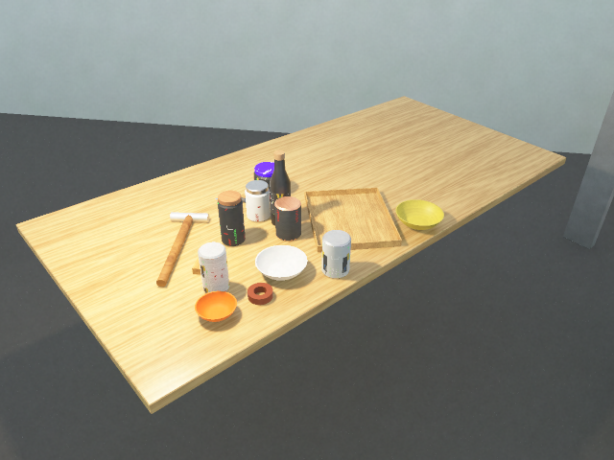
Depth to the can at pixel column 288, row 218, please. Close to 1.46 m.
Quick one: depth of the bowl at pixel column 419, row 214? 1.61 m.
Tell me the distance between the camera and the surface at column 177, row 213. 1.57 m, roughly.
Need the closer of the surface at column 5, row 309 and the jar at pixel column 257, row 200 to the camera. The jar at pixel column 257, row 200 is nearer.
Which object, the surface at column 188, row 171 or the surface at column 231, row 195, has more distance to the camera? Looks like the surface at column 188, row 171.
What's the distance to the surface at column 275, row 186 from the camera position? About 1.48 m from the camera.
